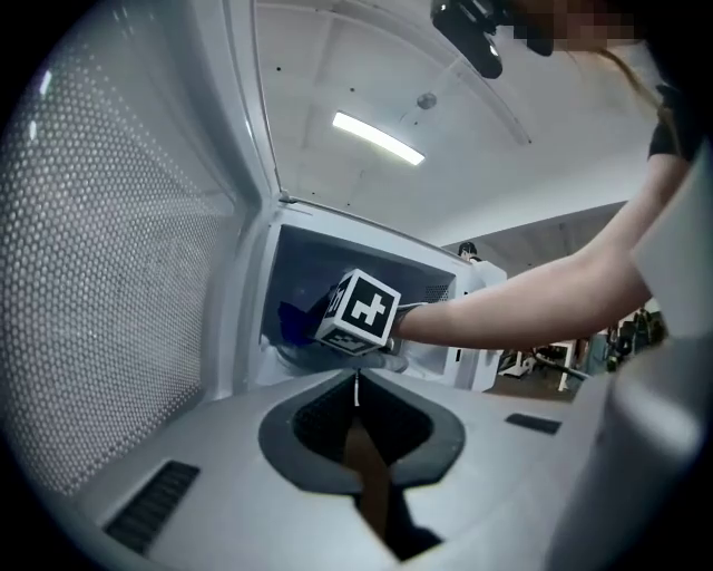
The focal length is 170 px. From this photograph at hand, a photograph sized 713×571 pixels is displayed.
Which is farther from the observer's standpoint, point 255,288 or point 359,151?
point 359,151

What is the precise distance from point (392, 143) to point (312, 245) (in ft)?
7.587

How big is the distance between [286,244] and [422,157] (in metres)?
2.481

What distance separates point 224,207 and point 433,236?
11.767 ft

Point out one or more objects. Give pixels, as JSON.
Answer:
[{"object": "round glass turntable plate", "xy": [292, 355]}]

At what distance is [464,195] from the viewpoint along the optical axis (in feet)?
8.202

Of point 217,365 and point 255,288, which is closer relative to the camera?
point 217,365

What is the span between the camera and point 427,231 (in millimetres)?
3323

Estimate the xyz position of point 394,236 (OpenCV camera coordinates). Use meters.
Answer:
(0.052, -0.066, 0.221)

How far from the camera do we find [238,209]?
97 millimetres

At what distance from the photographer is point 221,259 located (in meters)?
0.094

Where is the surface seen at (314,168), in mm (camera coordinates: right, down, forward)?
(-922, -2557, 3195)

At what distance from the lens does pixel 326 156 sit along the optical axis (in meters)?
2.828

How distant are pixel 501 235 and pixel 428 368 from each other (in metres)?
2.885

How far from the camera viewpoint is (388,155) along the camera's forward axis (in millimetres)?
2565

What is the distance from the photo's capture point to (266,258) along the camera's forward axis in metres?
0.161

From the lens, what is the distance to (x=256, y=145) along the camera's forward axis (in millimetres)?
77
